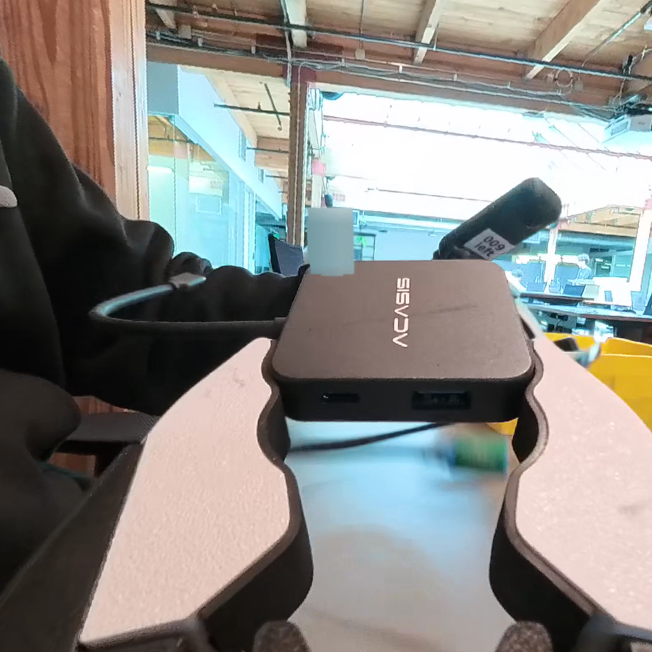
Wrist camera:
| the spot at (554, 402) ↔ the switch at pixel (402, 339) distance (inches) | 1.5 |
| the switch at pixel (402, 339) distance to camera (inches) | 4.5 |
| the spot at (580, 454) ↔ the spot at (11, 624) distance (inches) | 3.5 |
| distance camera to the spot at (580, 454) (inches) | 3.1 |
| camera range to the spot at (11, 624) (inches) | 2.5 |
| estimated depth of the spot at (554, 402) (inches) | 3.7 |
